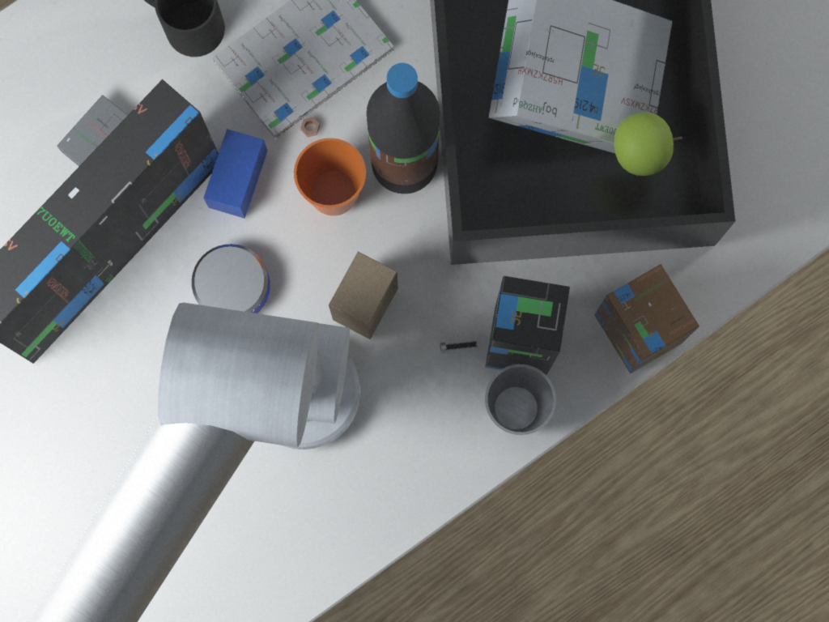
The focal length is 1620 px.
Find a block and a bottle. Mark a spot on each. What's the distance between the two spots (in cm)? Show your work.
Block: at (235, 173), depth: about 180.4 cm
Bottle: at (403, 131), depth: about 164.1 cm
Gap across the image: about 19.0 cm
Depth gap = 180.4 - 164.1 = 16.3 cm
Total distance = sqrt(gap across the image^2 + depth gap^2) = sqrt(19.0^2 + 16.3^2) = 25.0 cm
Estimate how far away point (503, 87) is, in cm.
173.8
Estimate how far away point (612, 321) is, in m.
1.749
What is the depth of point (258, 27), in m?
1.868
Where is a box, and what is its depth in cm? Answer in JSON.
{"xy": [363, 295], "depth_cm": 172.9}
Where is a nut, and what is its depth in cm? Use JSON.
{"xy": [306, 123], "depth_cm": 185.6}
